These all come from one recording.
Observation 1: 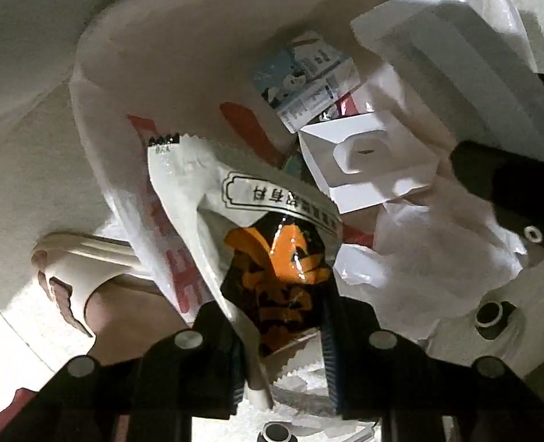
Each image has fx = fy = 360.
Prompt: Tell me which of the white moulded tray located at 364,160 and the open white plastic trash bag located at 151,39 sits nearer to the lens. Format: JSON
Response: {"value": "open white plastic trash bag"}

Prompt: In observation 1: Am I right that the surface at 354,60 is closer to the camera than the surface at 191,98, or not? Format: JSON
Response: {"value": false}

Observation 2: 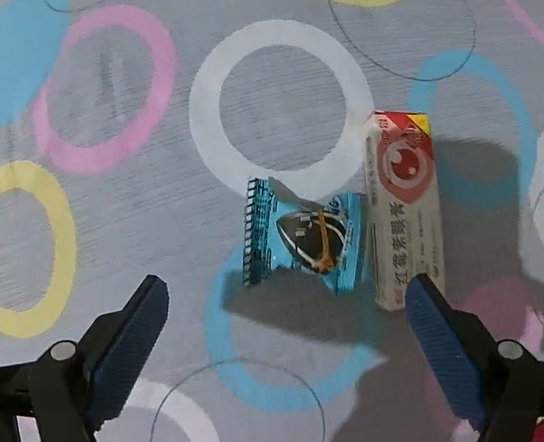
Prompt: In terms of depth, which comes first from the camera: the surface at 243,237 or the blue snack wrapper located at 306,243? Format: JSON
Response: {"value": "blue snack wrapper located at 306,243"}

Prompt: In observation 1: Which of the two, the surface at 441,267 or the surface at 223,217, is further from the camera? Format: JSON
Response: {"value": "surface at 441,267"}

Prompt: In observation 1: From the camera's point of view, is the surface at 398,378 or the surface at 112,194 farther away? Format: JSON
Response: {"value": "surface at 112,194"}

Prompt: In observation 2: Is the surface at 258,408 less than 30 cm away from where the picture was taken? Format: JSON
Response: {"value": true}

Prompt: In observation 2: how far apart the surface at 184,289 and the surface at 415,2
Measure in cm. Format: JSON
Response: {"value_cm": 23.4}

